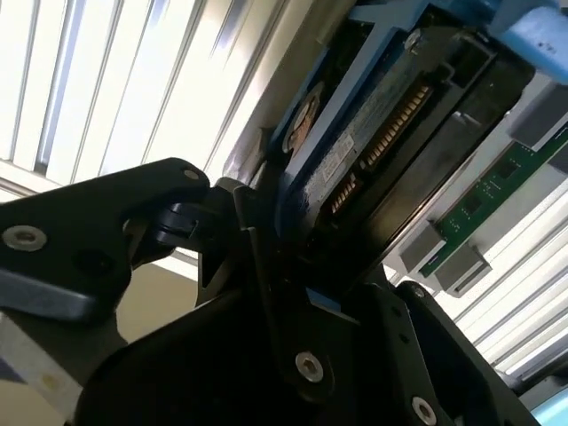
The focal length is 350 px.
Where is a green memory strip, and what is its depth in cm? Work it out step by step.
Pixel: (519, 161)
Opposite edges: (478, 181), (501, 204)
Size in pixels = sqrt((501 - 478)^2 + (204 - 181)^2) = 33 px
True size ≈ 2.2 cm
Depth = focal length * true size / size in pixels = 350 * 2.2 / 33 = 23.3 cm
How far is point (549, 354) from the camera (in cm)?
34.1
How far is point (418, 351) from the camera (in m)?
0.09
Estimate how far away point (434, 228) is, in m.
0.24
